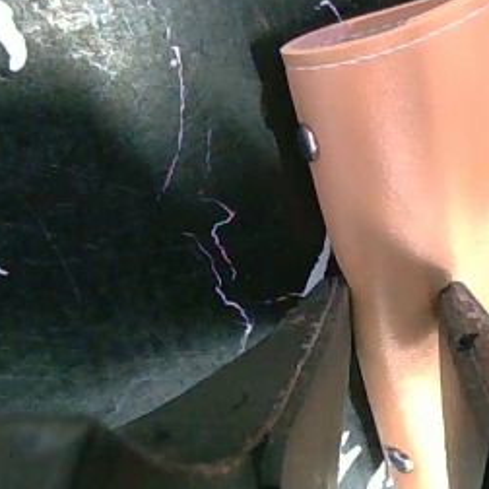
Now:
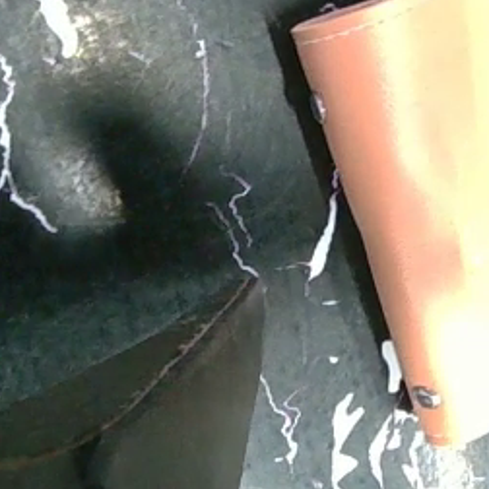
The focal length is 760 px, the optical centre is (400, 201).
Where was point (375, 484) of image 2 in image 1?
out of view
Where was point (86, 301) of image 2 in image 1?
[45, 351]
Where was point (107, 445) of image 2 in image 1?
on the gripper
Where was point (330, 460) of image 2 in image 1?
out of view
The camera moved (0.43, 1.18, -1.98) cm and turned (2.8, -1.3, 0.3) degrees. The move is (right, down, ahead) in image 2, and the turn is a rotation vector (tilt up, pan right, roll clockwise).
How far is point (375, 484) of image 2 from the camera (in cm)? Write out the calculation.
In image 1: out of view, so can't triangulate
Depth ≈ 19.1 cm
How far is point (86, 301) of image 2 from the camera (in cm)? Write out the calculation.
In image 1: (45, 351)
Lens distortion: small
Corrected for the turn = (45, 351) rotated by (-2.8, 1.3, -0.3) degrees = (63, 390)
Shift in y = 390 - 301 = 89 px
Pixels from centre = 390 - 201 = 189 px
Depth = (focal length * move down - pixels from centre * move ahead) / shift = (760 * 1.18 - 189 * (-1.98)) / 89 = (896.8 - (-374.22)) / 89 = 1271.02 / 89 = 14.3 cm
